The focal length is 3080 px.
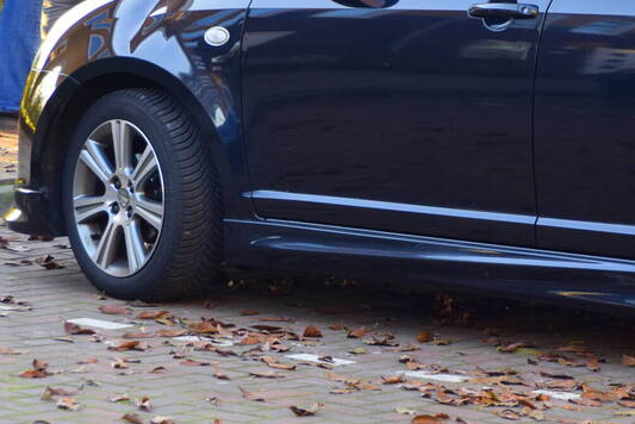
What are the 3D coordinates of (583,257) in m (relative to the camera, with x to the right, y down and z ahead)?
(0.81, 0.14, 9.42)

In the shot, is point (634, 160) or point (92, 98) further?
point (92, 98)

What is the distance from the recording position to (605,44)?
362 inches

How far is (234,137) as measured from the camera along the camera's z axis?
34.0ft

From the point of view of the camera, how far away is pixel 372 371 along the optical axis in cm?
941

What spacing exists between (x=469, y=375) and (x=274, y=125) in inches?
52.0

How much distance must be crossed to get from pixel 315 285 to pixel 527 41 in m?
2.43

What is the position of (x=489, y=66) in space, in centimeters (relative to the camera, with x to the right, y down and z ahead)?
(53, -45, 947)

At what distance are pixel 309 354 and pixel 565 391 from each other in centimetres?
99

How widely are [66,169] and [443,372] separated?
218 cm

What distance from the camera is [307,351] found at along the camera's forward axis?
9791mm

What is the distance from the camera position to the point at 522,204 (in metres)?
9.52

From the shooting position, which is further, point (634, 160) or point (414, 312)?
point (414, 312)

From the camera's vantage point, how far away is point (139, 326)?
1021 centimetres

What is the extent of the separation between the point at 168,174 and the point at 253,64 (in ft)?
1.70

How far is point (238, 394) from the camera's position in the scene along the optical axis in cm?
884

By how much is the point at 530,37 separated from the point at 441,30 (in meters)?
0.37

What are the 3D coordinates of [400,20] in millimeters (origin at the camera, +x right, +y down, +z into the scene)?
(265, -608, 9797)

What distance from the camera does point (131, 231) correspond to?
10.7 m

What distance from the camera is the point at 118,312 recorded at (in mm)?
10503

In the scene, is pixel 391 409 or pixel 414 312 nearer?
pixel 391 409
